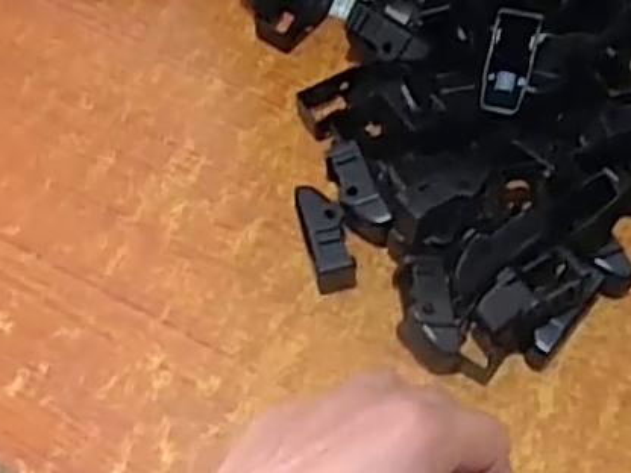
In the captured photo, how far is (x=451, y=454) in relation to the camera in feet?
0.981

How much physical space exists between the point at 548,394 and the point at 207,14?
28.1 centimetres

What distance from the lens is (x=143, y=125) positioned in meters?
0.458

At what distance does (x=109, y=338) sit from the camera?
39.4 cm

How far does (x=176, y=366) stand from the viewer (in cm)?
38.7

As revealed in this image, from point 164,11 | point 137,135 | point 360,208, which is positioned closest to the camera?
point 360,208

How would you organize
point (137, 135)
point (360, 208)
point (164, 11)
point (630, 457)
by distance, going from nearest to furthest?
point (630, 457) → point (360, 208) → point (137, 135) → point (164, 11)

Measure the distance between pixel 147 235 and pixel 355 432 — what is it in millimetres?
175

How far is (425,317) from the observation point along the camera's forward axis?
37.6 centimetres

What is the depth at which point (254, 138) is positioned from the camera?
1.494 feet

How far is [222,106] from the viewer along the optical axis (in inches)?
18.37

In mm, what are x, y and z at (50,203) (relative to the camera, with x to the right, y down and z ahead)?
(-130, -16, 432)

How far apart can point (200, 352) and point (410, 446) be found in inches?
5.25

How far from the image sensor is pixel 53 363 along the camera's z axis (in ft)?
1.275

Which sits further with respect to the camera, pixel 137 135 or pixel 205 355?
pixel 137 135

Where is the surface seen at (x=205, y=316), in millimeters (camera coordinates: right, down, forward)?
(-50, 36, 401)

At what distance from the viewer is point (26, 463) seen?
0.363 m

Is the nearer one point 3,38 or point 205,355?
point 205,355

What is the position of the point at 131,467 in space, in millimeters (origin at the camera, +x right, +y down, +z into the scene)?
(-76, 95, 363)

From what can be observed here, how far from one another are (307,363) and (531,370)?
99 millimetres

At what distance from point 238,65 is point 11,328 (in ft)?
0.608

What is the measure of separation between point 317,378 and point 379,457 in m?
0.106

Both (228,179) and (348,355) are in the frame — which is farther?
(228,179)
